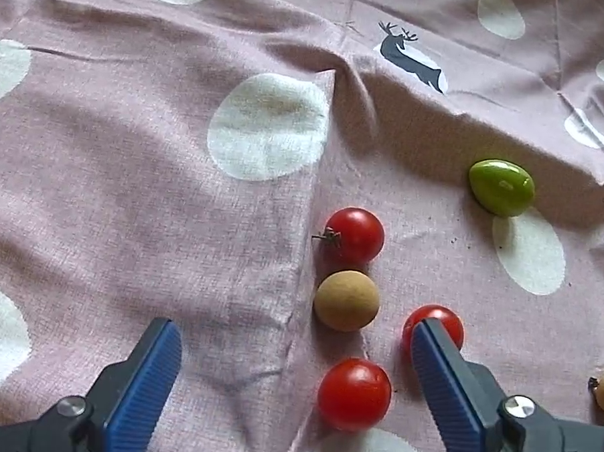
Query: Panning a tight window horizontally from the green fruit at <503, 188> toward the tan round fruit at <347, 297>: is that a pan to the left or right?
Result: Left
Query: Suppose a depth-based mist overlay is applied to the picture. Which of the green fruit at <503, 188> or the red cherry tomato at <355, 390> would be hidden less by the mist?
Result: The red cherry tomato
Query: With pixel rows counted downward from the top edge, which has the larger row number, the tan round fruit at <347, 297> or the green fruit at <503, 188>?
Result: The tan round fruit
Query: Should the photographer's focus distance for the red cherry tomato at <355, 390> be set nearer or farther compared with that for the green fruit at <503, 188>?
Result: Nearer
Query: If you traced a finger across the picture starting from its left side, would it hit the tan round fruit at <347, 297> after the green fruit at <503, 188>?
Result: No
